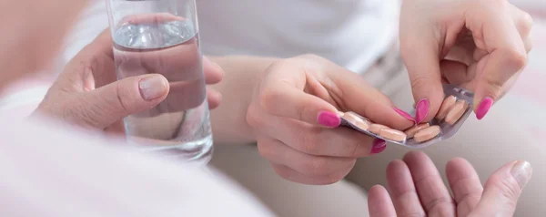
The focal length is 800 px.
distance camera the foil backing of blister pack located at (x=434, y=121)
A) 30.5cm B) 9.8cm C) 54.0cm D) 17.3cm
C
